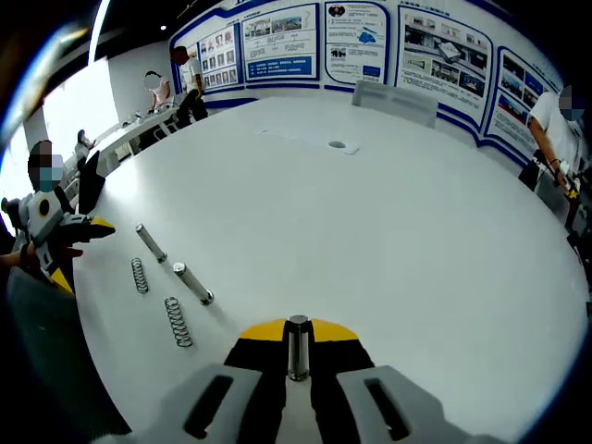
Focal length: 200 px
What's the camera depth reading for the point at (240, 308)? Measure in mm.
about 167 mm
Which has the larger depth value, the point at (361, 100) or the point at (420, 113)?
the point at (361, 100)
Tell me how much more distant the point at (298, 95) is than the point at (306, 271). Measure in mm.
about 1825 mm
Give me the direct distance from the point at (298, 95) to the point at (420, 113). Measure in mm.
about 1848 mm
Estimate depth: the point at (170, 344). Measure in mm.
about 133 mm
